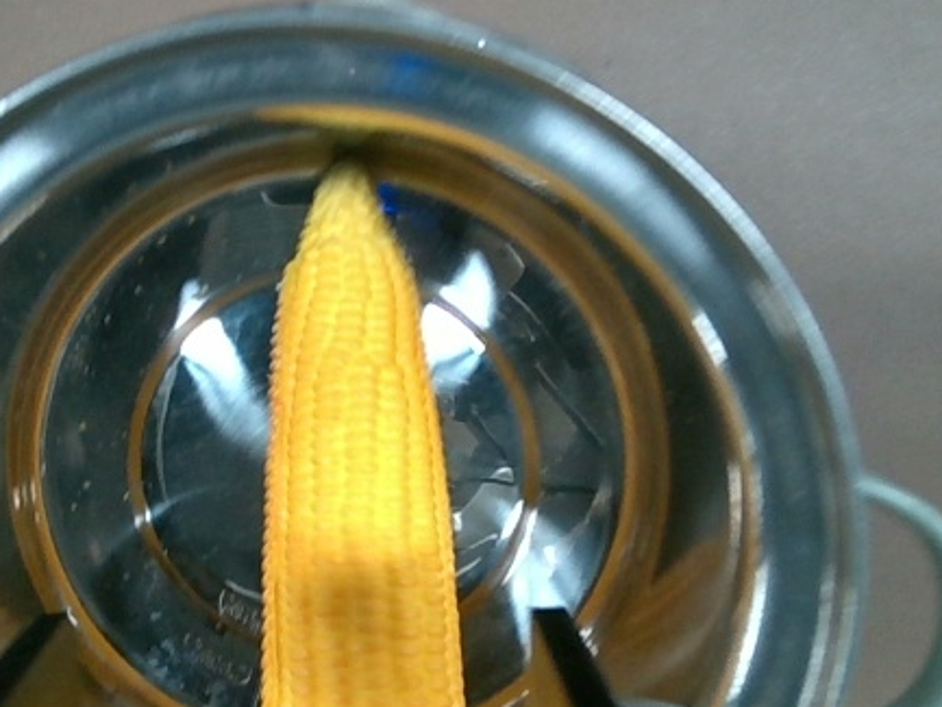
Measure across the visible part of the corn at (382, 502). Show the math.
Real span ~ 3.9 cm
Edge pixels: (266, 502), (449, 502)
Apparent span = 449 - 266 = 183 px
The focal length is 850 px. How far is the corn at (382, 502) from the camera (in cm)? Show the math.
Depth = focal length * real span / apparent span = 850 * 3.9 / 183 = 18.1 cm
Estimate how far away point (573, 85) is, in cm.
17.9
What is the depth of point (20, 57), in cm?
30.6
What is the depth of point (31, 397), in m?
0.236
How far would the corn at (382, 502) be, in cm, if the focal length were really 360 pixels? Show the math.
Depth = focal length * real span / apparent span = 360 * 3.9 / 183 = 7.7 cm
